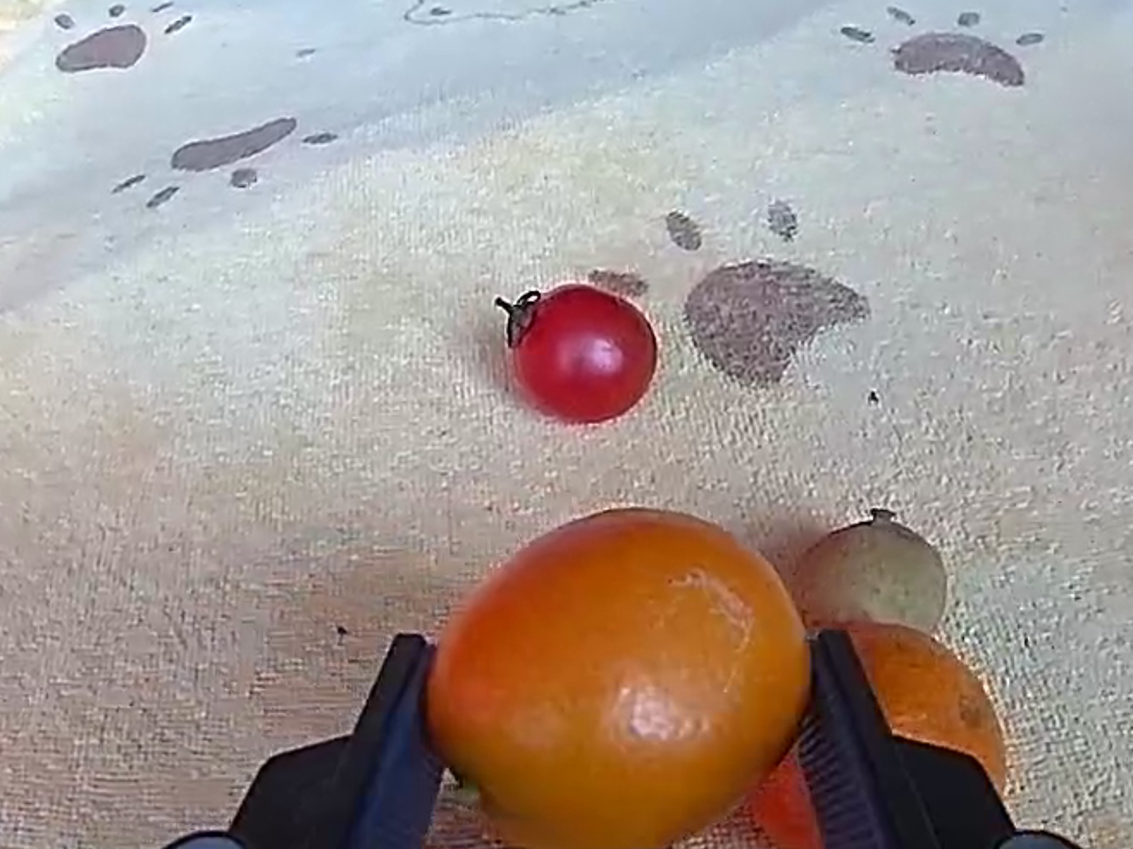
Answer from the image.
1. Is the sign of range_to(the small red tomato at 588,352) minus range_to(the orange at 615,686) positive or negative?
Positive
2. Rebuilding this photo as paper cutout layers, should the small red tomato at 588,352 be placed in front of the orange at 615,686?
No
